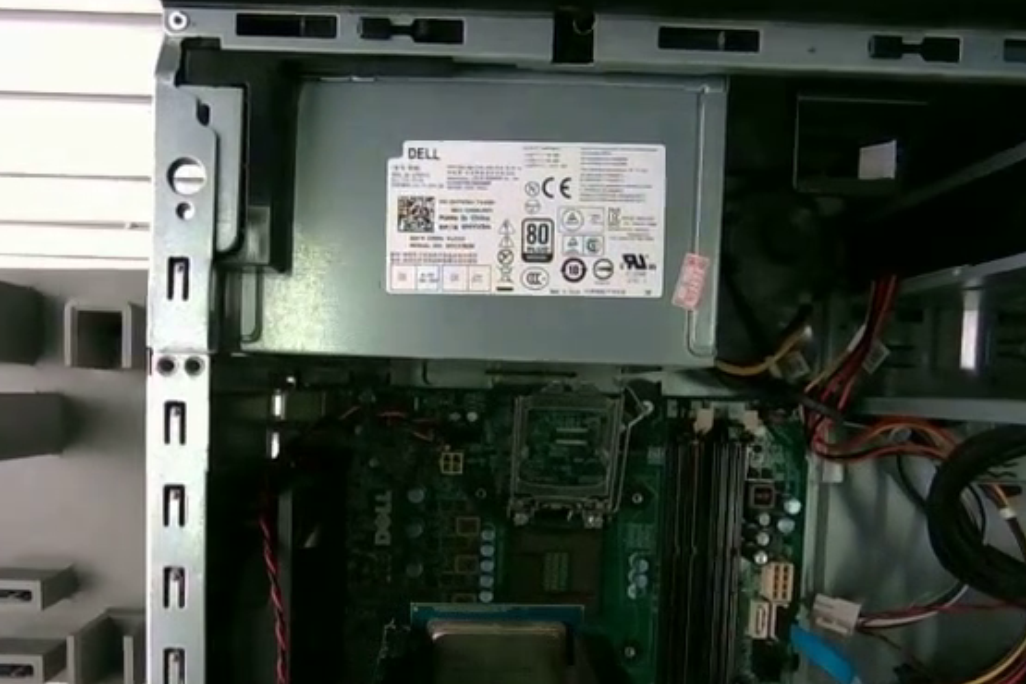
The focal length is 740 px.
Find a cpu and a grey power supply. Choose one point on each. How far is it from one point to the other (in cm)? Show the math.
Cpu: at (496, 683), depth ≈ 16.0 cm
Grey power supply: at (503, 211), depth ≈ 20.5 cm
Difference in the image plane ≈ 11.6 cm
Depth difference = 20.5 − 16.0 = 4.5 cm
Total distance = √(difference in the image plane² + depth difference²) = √(11.6² + 4.5²) = 12.4 cm
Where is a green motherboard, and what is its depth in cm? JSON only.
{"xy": [437, 524], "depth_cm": 35.1}
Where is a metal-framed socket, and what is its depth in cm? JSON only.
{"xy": [570, 453], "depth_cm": 34.9}
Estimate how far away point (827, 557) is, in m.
0.368
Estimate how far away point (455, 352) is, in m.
0.207
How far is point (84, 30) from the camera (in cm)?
35.6
